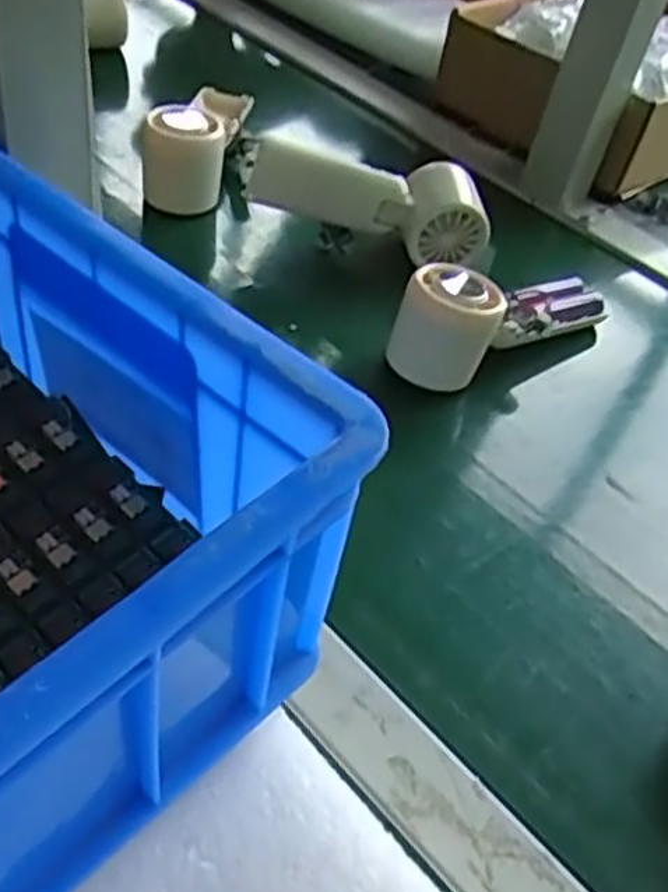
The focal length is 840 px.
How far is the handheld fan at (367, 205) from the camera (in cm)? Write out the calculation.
Opposite edges: (243, 184), (489, 224)
Actual size ≈ 16.6 cm
Size in pixels = sqrt((489 - 243)^2 + (224 - 184)^2) = 249 px
Depth = focal length * actual size / size in pixels = 840 * 16.6 / 249 = 56.0 cm
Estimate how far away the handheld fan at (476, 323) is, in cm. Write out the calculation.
Opposite edges: (402, 298), (604, 319)
Actual size ≈ 12.4 cm
Size in pixels = sqrt((604 - 402)^2 + (319 - 298)^2) = 203 px
Depth = focal length * actual size / size in pixels = 840 * 12.4 / 203 = 51.3 cm
